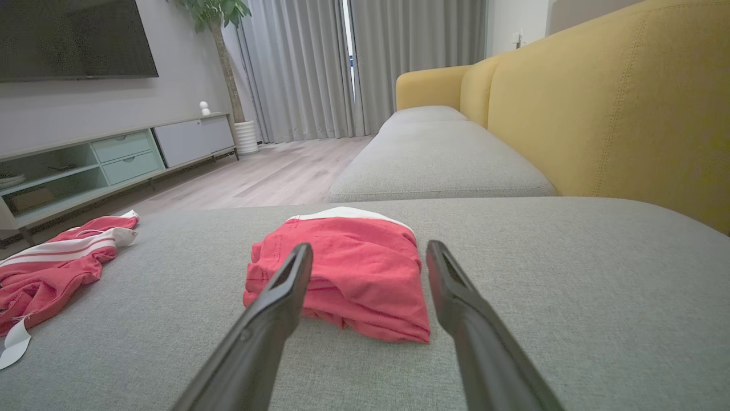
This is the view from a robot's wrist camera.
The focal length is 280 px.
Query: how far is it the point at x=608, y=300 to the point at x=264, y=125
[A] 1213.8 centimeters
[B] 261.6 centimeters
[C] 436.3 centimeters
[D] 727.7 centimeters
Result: [C]
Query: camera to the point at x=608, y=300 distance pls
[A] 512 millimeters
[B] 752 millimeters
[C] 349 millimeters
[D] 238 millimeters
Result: [D]
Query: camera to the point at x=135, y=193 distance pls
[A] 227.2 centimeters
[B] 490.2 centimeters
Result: [A]
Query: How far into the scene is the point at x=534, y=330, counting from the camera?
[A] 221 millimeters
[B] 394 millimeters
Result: [A]
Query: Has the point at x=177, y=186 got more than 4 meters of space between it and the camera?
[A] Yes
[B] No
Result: [B]
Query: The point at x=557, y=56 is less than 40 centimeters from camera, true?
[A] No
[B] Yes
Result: [A]
